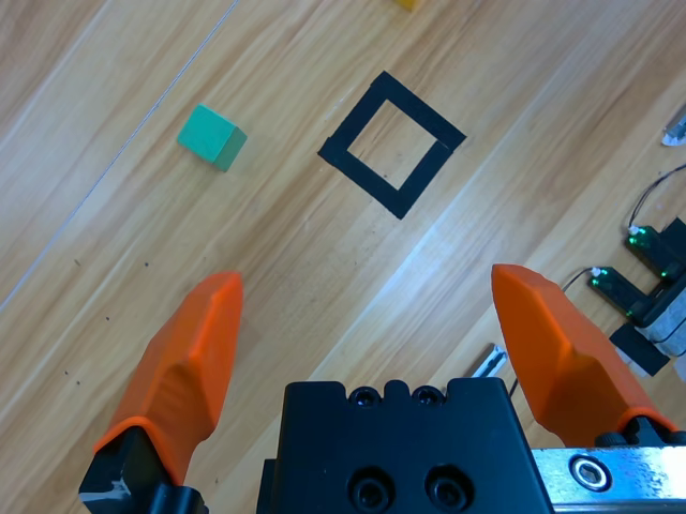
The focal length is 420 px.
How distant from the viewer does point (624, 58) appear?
1.300ft

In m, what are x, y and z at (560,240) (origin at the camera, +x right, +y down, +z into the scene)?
(0.209, -0.019, 0.401)

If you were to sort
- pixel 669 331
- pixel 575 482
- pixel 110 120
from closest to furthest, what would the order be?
pixel 575 482
pixel 669 331
pixel 110 120

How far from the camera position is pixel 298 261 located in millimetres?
409

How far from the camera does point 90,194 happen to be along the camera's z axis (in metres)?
0.415

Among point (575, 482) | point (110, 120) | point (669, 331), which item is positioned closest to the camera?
point (575, 482)

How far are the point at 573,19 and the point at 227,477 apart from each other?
0.557 metres

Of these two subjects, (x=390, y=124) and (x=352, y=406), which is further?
(x=390, y=124)

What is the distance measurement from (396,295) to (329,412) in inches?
13.25

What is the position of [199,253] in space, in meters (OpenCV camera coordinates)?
(-0.139, -0.007, 0.412)

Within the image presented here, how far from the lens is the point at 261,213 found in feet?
1.344

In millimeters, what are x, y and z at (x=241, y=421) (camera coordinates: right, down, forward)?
(-99, 159, 414)

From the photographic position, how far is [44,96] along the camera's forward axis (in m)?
0.415

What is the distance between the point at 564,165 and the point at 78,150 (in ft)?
1.556

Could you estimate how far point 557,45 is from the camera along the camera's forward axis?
1.305 ft

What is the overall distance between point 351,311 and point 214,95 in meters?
0.248

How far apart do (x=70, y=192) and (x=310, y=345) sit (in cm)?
28.3

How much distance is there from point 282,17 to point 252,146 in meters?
0.128

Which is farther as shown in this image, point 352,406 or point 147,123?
point 147,123

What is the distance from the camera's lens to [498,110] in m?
0.401

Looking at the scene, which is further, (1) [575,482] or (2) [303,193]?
(2) [303,193]

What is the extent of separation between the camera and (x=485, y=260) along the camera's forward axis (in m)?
0.404

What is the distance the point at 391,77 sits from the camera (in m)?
0.403
